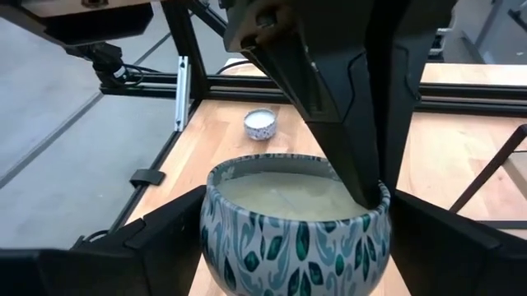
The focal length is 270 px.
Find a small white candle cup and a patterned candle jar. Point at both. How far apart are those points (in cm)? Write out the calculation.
Small white candle cup: pixel (260, 118), depth ≈ 49.6 cm
Patterned candle jar: pixel (273, 256), depth ≈ 6.8 cm
Difference across the image ≈ 8.5 cm
Depth difference = 49.6 - 6.8 = 42.8 cm
Total distance = √(difference across the image² + depth difference²) = √(8.5² + 42.8²) = 43.6 cm
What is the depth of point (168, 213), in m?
0.08
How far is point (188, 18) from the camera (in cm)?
49.5
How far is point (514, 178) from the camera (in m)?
0.24
